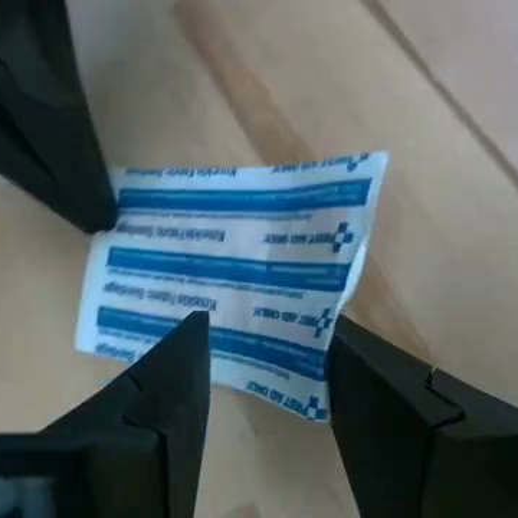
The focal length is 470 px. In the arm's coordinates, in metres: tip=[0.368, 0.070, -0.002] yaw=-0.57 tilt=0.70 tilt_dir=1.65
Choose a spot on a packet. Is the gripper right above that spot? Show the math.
Packet: at (230, 281)
Going straight down, the gripper lands at: (281, 337)
Offset right in the picture: about -0.014 m
Offset up in the picture: about 0.014 m
Picture right, in the arm's axes = (cos(yaw), sin(yaw)) = (cos(-0.57), sin(-0.57)) = (0.842, -0.540)
Picture up, in the arm's axes = (-sin(yaw), cos(yaw)) = (0.540, 0.842)
Move = offset right * picture right + offset up * picture up = -0.014 * (0.842, -0.540) + 0.014 * (0.540, 0.842) = (-0.004, 0.019) m
New position = tip + move = (0.368, 0.070) + (-0.004, 0.019) = (0.364, 0.089) m
Length of the move = sqrt((-0.004)^2 + 0.019^2) = 0.019 m
Lined up (within 0.02 m)? 0.019 < 0.02, so yes
